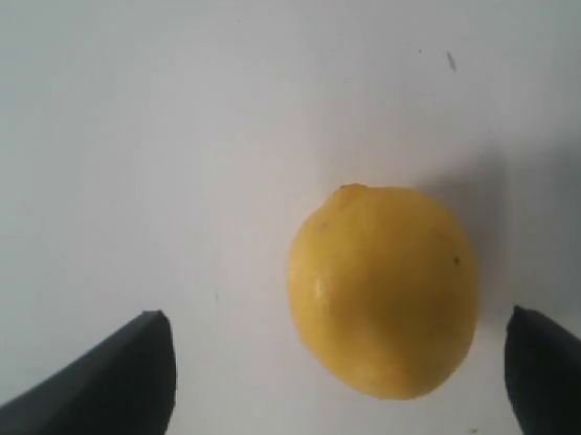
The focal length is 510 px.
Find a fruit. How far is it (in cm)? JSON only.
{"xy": [384, 292], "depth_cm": 13.4}
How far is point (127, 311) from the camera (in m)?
0.207
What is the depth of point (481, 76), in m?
0.172
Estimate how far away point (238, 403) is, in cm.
20.9
